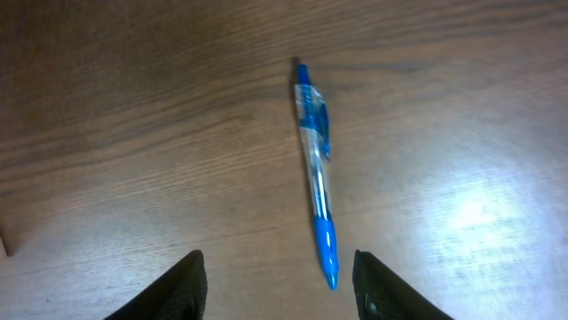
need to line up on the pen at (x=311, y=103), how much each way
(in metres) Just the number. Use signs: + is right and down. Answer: [0.016, -0.032]
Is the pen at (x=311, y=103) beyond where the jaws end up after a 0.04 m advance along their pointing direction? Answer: yes
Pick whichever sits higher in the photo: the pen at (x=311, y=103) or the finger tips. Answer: the pen at (x=311, y=103)
